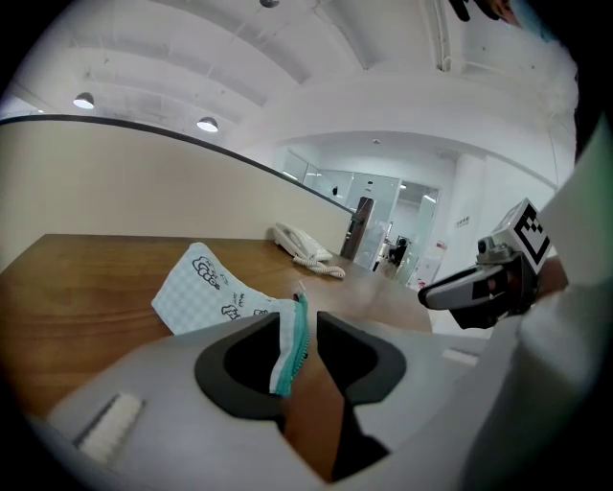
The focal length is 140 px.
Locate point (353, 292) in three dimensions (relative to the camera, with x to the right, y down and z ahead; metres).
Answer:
(0.131, 0.126, 0.347)

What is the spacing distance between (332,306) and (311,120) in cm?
297.5

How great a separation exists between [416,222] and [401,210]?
481 millimetres

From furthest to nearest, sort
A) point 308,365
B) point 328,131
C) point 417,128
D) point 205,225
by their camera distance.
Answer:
1. point 328,131
2. point 417,128
3. point 205,225
4. point 308,365

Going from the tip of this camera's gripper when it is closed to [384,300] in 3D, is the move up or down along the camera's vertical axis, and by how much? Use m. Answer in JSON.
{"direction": "down", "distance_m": 0.100}

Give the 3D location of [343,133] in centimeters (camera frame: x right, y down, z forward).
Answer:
(61.2, -164.3, 183.4)

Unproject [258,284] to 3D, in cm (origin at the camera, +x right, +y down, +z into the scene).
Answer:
(-8.6, 8.1, 26.7)

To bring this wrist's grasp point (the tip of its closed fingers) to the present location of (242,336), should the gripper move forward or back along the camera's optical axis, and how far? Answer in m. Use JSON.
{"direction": "back", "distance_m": 0.043}

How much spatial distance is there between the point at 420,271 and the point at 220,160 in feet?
9.457

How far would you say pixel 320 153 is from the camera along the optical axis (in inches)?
164.46

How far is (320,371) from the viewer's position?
0.129 m

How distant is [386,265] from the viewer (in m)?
3.494

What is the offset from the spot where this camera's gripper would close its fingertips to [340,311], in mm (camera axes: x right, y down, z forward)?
(63, 76, 143)

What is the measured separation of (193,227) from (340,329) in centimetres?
44.7

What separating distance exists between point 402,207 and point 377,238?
1.113 m

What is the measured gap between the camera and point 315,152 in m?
4.080

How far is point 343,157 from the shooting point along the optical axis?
3704 mm

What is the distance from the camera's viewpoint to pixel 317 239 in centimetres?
87.7

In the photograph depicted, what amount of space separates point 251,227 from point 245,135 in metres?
4.567

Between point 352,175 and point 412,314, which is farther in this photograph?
point 352,175

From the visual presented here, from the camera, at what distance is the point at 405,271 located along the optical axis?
301.7 centimetres

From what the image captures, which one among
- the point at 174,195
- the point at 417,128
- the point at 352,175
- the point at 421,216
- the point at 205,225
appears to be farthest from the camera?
the point at 352,175

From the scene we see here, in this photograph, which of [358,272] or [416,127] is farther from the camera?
[416,127]

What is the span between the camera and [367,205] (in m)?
1.664

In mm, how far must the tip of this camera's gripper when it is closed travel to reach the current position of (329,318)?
19

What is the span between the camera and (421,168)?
250.5 centimetres

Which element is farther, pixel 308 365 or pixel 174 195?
pixel 174 195
